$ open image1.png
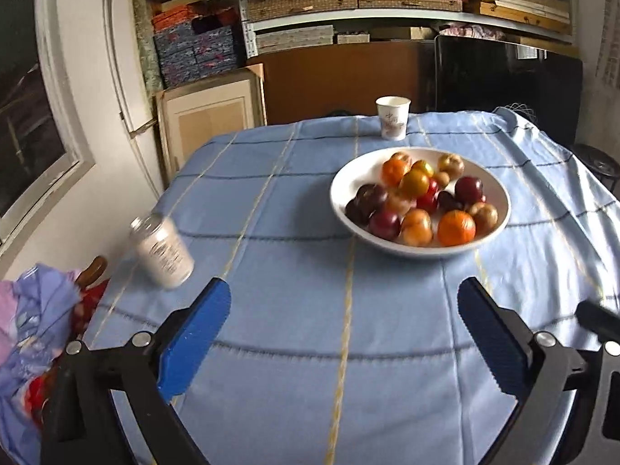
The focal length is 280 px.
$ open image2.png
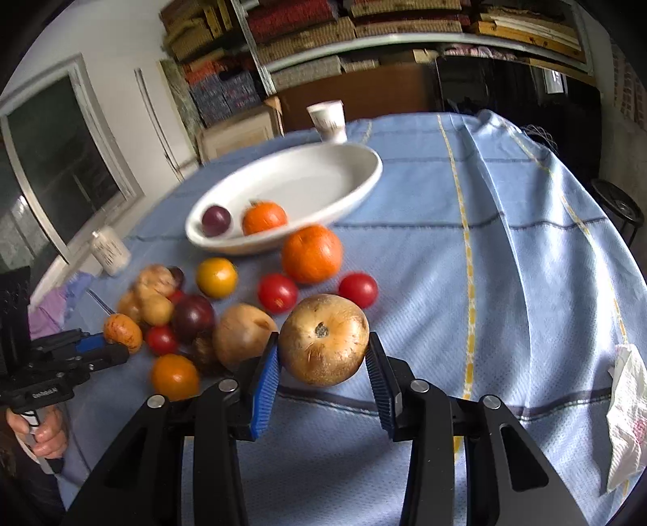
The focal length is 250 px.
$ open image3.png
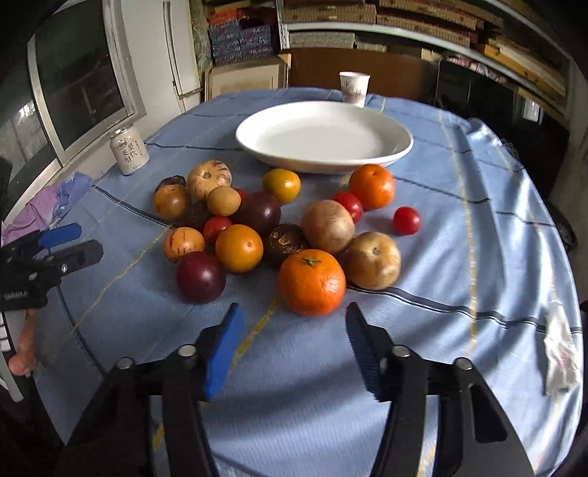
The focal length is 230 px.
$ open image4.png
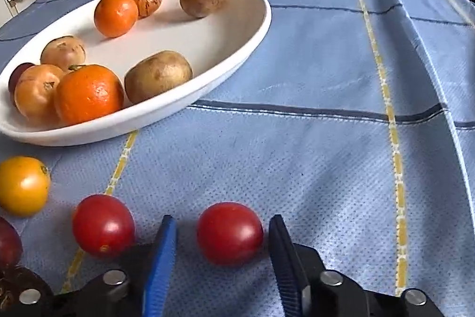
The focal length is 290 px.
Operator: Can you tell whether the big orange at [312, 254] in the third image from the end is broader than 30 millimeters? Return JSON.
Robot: {"estimate": true}
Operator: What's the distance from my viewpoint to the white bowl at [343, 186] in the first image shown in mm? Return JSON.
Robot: {"estimate_mm": 417}
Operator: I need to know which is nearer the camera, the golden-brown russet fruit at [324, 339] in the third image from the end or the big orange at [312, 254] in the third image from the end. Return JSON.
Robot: {"estimate": "golden-brown russet fruit"}
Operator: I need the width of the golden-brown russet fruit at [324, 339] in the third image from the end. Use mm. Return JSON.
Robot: {"estimate_mm": 40}
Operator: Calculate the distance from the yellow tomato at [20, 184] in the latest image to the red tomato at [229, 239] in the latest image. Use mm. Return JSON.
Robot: {"estimate_mm": 119}
